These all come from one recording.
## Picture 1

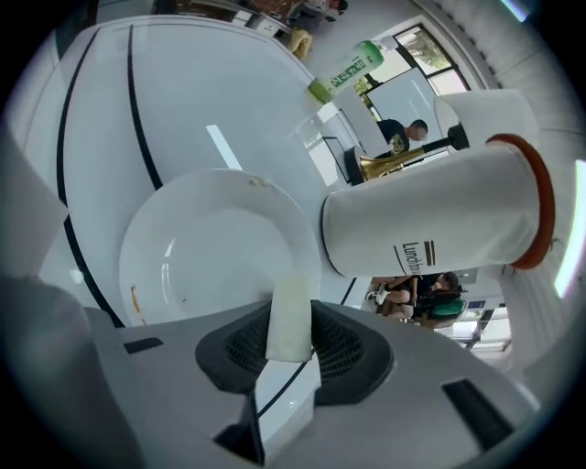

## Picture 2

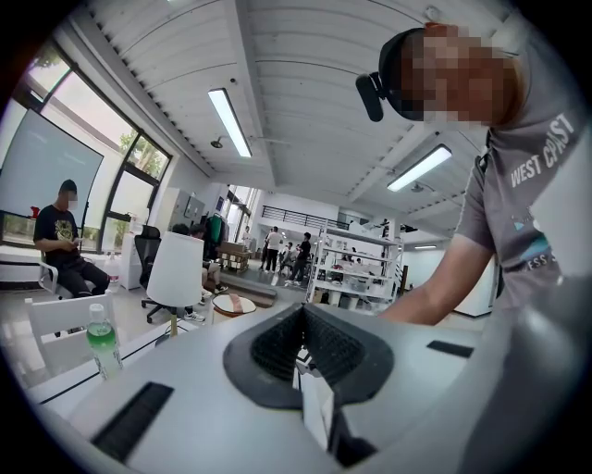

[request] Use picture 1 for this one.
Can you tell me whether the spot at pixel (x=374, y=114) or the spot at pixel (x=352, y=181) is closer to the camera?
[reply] The spot at pixel (x=352, y=181).
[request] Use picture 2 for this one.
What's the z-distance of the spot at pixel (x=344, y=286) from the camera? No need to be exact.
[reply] 3059 millimeters.
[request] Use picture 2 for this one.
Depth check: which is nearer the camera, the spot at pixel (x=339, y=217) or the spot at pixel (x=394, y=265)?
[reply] The spot at pixel (x=394, y=265).
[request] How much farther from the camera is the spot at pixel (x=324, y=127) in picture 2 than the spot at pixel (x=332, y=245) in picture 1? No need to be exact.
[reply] 1458 millimeters.
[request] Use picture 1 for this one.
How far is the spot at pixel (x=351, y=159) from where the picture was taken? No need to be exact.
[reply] 250 millimeters.
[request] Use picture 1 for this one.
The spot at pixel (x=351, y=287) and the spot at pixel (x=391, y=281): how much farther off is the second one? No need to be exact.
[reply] 1283 millimeters.
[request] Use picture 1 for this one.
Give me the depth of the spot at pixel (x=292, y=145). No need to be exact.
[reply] 158 millimeters.
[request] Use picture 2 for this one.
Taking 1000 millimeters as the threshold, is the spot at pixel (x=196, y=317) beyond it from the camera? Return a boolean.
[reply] True
